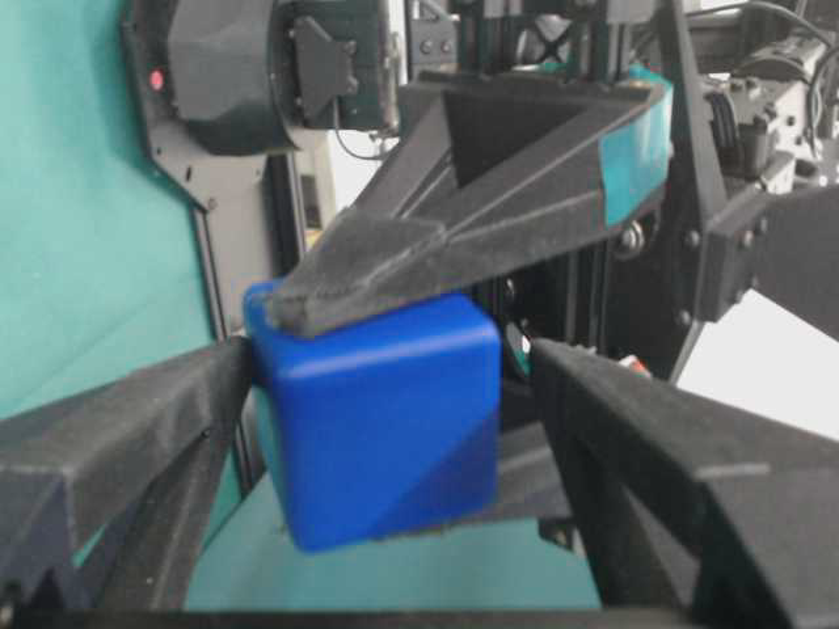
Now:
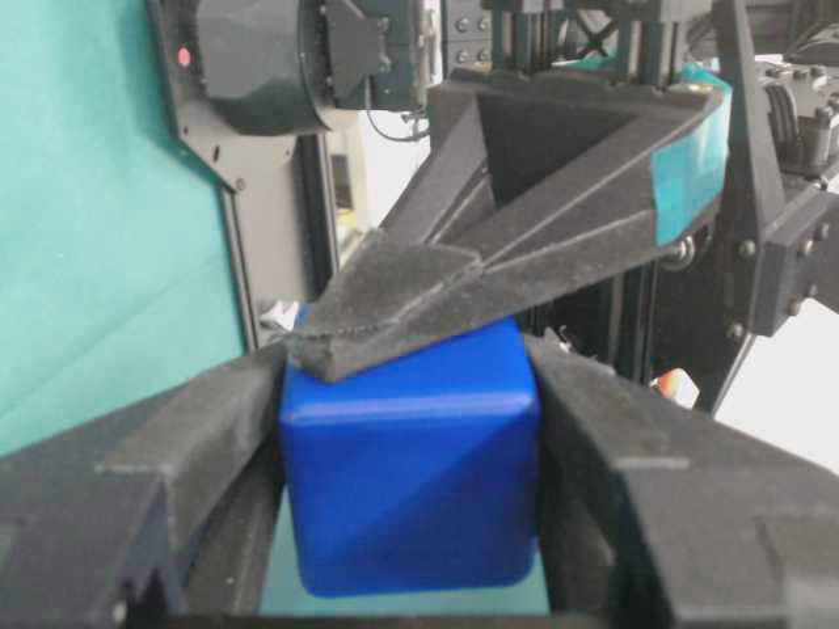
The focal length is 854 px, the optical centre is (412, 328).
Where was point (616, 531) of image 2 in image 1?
on the gripper
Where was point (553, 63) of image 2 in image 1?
[513, 67]
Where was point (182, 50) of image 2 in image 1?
[155, 73]
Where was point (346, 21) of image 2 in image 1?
[314, 44]
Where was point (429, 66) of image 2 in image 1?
[395, 86]
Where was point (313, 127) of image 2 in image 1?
[283, 147]
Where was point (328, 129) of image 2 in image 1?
[297, 148]
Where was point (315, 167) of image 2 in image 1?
[285, 189]
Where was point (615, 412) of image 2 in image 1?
on the gripper
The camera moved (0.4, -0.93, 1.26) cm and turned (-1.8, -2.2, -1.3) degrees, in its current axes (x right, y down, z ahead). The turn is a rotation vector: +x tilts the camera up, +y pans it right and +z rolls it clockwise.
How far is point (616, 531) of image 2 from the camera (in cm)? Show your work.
Same point in image 1: it moves with the camera, so can't triangulate
Depth ≈ 9.3 cm
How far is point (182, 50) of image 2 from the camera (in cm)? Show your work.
Same point in image 1: (155, 73)
Lens distortion: small
Corrected for the turn = (155, 73) rotated by (1.8, 2.2, 1.3) degrees = (194, 41)
Shift in x = 194 − 182 = 12 px
Pixels from centre = 194 − 412 = -218 px
Depth = (focal length × move right − pixels from centre × move ahead) ÷ shift = (854 × 0.4 − (-218) × 1.26) ÷ 12 = (341.6 − (-274.68)) ÷ 12 = 616.28 ÷ 12 = 51.4 cm
